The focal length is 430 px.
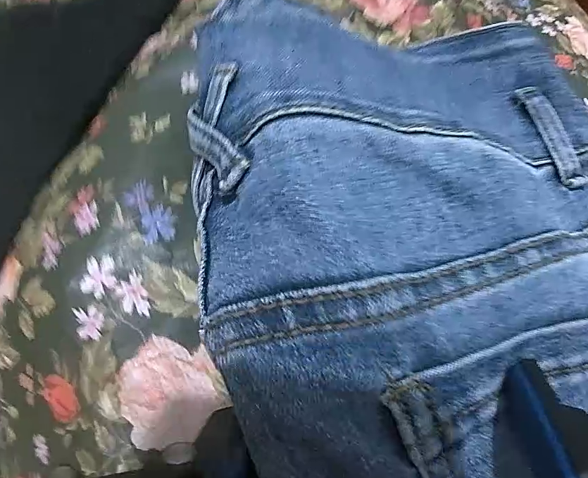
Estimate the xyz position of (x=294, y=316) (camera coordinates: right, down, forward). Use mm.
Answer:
(0, 19, 104)

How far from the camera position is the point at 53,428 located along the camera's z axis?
135 mm

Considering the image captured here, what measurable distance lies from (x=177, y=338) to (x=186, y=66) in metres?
0.13

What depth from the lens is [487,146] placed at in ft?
0.47

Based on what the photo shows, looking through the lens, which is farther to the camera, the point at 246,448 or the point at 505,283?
the point at 505,283

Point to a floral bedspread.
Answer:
(46,264)

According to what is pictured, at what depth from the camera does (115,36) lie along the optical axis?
24.5 cm

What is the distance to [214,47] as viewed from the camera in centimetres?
14.5

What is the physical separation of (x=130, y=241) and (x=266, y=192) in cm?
7.2

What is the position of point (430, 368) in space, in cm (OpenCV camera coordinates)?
(3.3, 3.2, 10.0)

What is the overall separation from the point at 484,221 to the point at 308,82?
0.236 feet

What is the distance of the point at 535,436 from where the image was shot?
0.08 metres

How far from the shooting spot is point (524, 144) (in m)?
0.15

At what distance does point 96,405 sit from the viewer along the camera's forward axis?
0.442 feet

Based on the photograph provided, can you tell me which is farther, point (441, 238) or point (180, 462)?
point (441, 238)

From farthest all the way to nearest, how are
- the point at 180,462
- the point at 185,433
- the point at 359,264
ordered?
1. the point at 185,433
2. the point at 359,264
3. the point at 180,462

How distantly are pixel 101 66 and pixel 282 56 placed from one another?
6.31 inches

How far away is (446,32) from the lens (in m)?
0.26
